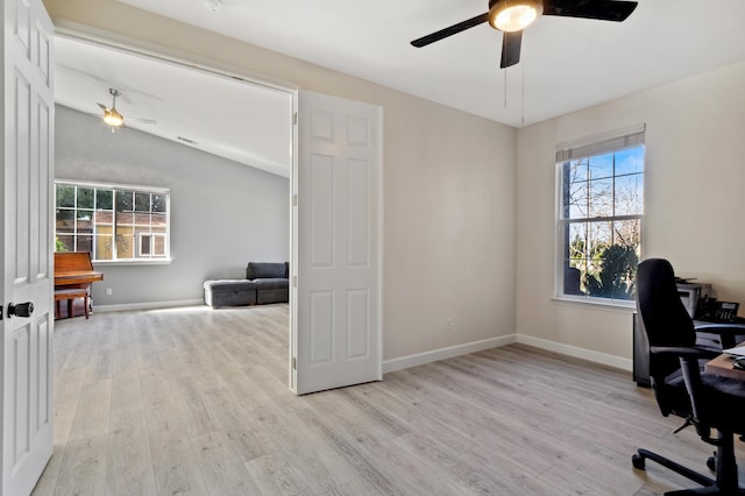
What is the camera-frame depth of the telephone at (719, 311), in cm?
284.6
